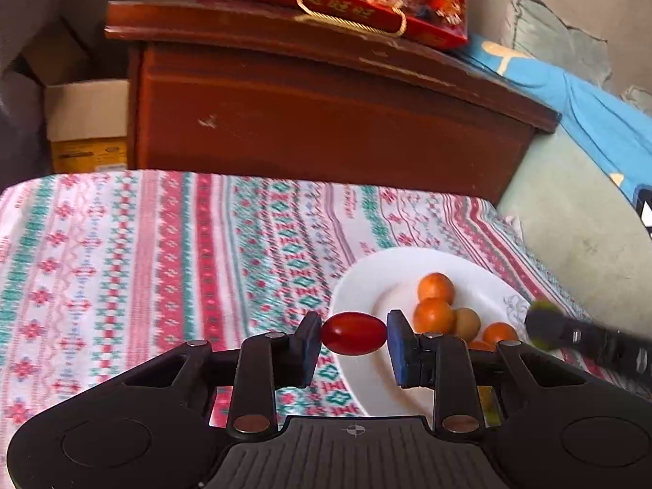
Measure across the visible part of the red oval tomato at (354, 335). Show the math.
Actual size ~ 1.8 cm
Opposite edges: (354, 311), (354, 356)
Apparent size = 356 - 311 = 45 px
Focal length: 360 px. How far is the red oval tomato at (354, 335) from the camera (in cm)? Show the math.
Distance = focal length * actual size / apparent size = 360 * 1.8 / 45 = 14.4 cm
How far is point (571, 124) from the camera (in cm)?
37.5
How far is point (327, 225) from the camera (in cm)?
31.9
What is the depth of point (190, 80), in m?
0.244
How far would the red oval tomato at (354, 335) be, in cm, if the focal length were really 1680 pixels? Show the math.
Distance = focal length * actual size / apparent size = 1680 * 1.8 / 45 = 67.2 cm
